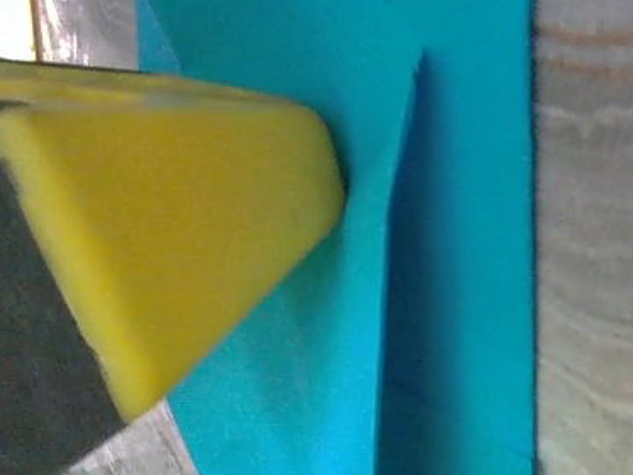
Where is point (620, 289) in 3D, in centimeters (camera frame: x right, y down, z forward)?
(2.8, 0.5, 5.9)

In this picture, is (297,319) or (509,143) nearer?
(509,143)

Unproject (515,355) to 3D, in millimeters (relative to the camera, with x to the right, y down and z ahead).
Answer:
(22, 13, 70)

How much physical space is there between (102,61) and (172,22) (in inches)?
2.59

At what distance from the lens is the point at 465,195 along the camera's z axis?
0.072 metres

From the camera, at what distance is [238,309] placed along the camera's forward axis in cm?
7.7

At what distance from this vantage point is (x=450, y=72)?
0.231 ft

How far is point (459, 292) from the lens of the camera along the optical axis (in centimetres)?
7.5

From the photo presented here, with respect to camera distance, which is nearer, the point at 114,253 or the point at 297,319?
the point at 114,253

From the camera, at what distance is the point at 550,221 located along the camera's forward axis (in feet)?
0.211

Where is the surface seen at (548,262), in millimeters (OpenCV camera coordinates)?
(23, 2, 65)

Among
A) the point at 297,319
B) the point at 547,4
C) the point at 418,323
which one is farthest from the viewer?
the point at 297,319

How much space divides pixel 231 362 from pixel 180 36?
0.198 ft

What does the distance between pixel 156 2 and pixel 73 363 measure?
0.204 feet

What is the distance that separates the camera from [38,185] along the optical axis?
0.065 meters

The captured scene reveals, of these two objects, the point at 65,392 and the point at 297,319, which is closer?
the point at 65,392

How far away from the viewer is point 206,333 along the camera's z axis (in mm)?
75

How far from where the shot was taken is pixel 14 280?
0.067 metres

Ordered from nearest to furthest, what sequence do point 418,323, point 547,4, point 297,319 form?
point 547,4 < point 418,323 < point 297,319

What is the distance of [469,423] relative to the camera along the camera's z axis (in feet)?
0.255

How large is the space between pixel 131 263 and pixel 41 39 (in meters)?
0.162

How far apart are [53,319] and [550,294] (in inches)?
2.00
